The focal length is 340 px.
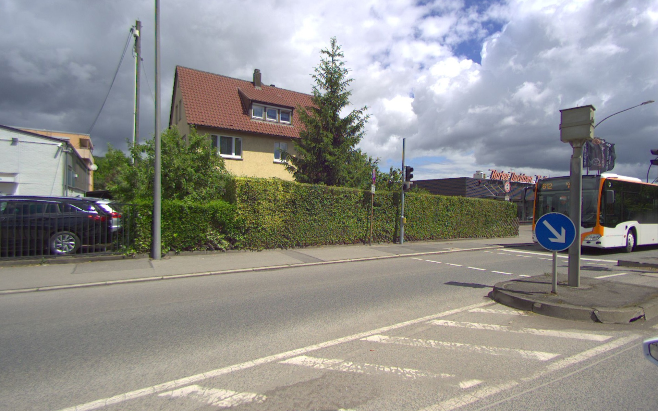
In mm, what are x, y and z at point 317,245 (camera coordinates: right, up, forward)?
(-476, -1264, 11903)

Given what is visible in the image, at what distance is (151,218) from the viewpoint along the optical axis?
8880 mm

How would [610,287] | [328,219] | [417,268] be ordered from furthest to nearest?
[328,219], [417,268], [610,287]

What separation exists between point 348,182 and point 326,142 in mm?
2031

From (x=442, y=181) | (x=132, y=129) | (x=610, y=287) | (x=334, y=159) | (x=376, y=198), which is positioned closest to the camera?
(x=610, y=287)

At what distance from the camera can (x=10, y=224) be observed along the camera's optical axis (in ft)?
24.8

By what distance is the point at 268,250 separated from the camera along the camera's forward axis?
10.6 meters

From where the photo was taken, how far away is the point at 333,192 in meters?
12.3

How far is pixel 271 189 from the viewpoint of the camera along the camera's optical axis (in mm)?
10791

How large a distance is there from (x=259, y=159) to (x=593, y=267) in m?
20.1

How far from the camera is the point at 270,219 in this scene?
10860 millimetres

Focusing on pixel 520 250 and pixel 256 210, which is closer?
pixel 256 210

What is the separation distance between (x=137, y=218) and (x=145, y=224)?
0.26m

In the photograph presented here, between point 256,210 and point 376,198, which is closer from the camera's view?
point 256,210

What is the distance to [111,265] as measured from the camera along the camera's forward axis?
25.3ft

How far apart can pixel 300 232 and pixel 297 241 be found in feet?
1.02

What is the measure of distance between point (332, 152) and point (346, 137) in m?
1.86

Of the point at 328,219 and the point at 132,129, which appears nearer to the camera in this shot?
the point at 132,129

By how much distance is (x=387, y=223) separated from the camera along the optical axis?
1395 cm

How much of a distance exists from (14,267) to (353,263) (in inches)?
301

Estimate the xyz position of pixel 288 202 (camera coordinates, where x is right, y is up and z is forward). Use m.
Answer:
(-1.42, 0.19, 11.17)

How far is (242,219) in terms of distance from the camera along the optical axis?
34.0 ft

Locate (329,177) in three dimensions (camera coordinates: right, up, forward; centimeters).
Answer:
(-7, 132, 1537)
